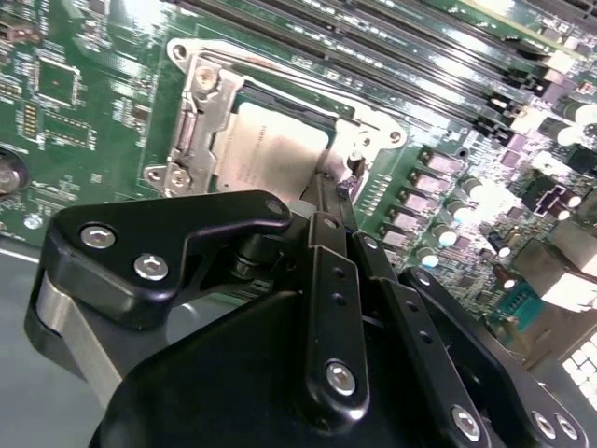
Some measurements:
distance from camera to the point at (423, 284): 11.3 cm
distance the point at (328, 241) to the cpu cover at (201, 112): 8.0 cm
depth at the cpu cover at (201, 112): 14.9 cm
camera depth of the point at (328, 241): 11.0 cm
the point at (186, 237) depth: 8.4 cm
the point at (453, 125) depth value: 15.6 cm
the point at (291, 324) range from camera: 7.9 cm
